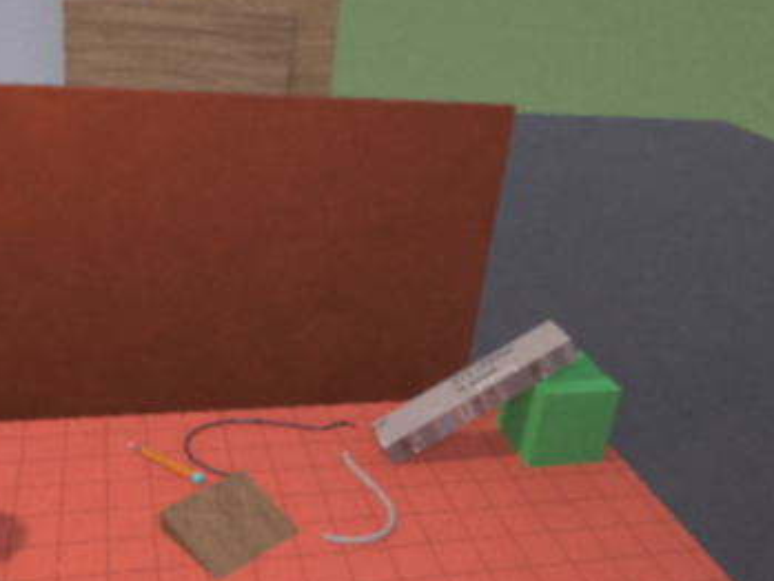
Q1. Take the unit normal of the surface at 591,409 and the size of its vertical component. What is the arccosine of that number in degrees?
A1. 90 degrees

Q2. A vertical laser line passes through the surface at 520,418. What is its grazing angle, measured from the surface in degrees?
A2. 0 degrees

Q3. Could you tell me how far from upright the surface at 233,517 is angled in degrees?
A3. 75 degrees

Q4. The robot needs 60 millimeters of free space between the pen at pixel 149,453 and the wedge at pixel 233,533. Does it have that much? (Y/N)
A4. N

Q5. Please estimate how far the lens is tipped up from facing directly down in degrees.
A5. 66 degrees

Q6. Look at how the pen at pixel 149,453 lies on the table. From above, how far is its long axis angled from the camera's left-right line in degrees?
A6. 28 degrees

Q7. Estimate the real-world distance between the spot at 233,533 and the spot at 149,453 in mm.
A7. 157 millimeters

